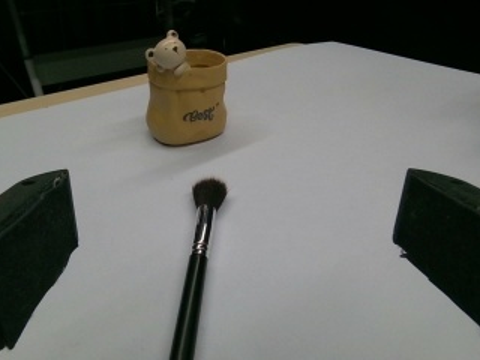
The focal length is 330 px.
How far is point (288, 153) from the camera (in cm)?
31.5
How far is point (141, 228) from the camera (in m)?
0.232
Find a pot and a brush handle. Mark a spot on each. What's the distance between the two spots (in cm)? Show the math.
Pot: at (186, 96), depth ≈ 30.2 cm
Brush handle: at (195, 270), depth ≈ 19.1 cm
Gap in the image plane ≈ 13.1 cm
Depth gap = 30.2 - 19.1 = 11.1 cm
Straight-line distance = √(gap in the image plane² + depth gap²) = √(13.1² + 11.1²) = 17.2 cm
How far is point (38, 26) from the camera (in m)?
1.487
